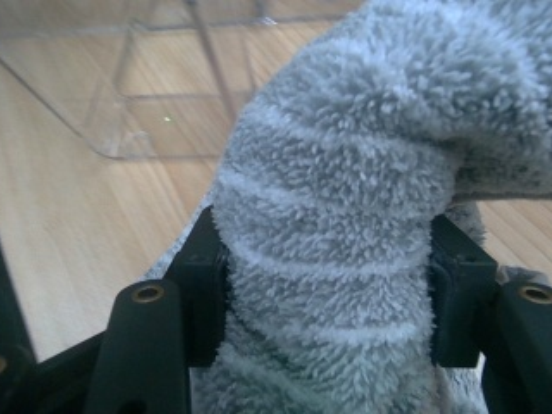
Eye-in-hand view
<question>How much further away from here is point column 163, row 142 than point column 318, row 71?</question>
<answer>Approximately 5.3 inches.</answer>
<question>I need to know which of point column 452, row 342 and point column 292, row 47 is farther from the camera.</question>
<answer>Point column 292, row 47, it's more distant.</answer>
<question>Looking at this photo, what's the depth of the cloth near column 333, row 259?</question>
<answer>Approximately 2.8 inches.</answer>
<question>Q: distance between point column 433, row 266 and the cloth near column 333, row 259?</question>
<answer>Estimated: 0.8 inches.</answer>
<question>How far is point column 292, row 47 to point column 225, row 344?</question>
<answer>Around 7.6 inches, point to point.</answer>
